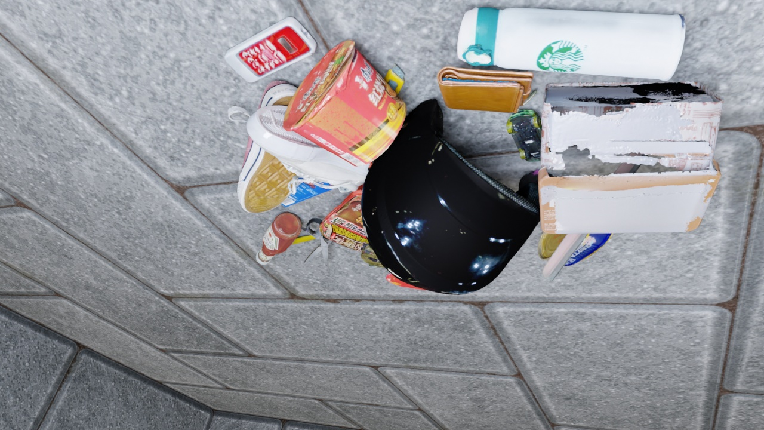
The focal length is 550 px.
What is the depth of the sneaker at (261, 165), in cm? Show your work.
Opposite edges: (289, 82), (258, 213)
Actual size parallel to the image plane ≈ 20.8 cm
Size in the image = sqrt((289 - 258)^2 + (213 - 82)^2) = 135 px
Distance = focal length * actual size / size in the image = 550 * 20.8 / 135 = 84.7 cm
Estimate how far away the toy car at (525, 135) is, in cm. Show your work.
Opposite edges: (526, 109), (526, 160)
Actual size parallel to the image plane ≈ 7.0 cm
Size in the image = 160 - 109 = 51 px
Distance = focal length * actual size / size in the image = 550 * 7.0 / 51 = 75.5 cm
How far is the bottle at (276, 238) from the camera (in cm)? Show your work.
Opposite edges: (295, 214), (260, 264)
Actual size parallel to the image plane ≈ 12.8 cm
Size in the image = sqrt((295 - 260)^2 + (264 - 214)^2) = 61 px
Distance = focal length * actual size / size in the image = 550 * 12.8 / 61 = 115.4 cm
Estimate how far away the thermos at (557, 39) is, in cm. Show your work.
Opposite edges: (458, 37), (683, 47)
Actual size parallel to the image plane ≈ 24.4 cm
Size in the image = sqrt((683 - 458)^2 + (47 - 37)^2) = 225 px
Distance = focal length * actual size / size in the image = 550 * 24.4 / 225 = 59.6 cm
